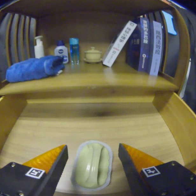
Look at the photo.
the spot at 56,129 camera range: 9.6 in
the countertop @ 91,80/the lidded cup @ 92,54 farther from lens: The lidded cup
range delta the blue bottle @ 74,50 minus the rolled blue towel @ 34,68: 6.4 in
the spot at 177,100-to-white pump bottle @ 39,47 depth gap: 4.6 in
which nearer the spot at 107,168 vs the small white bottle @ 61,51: The spot at 107,168
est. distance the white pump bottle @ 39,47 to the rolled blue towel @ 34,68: 8.8 in
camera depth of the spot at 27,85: 8.8 in
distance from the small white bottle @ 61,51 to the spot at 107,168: 19.2 in
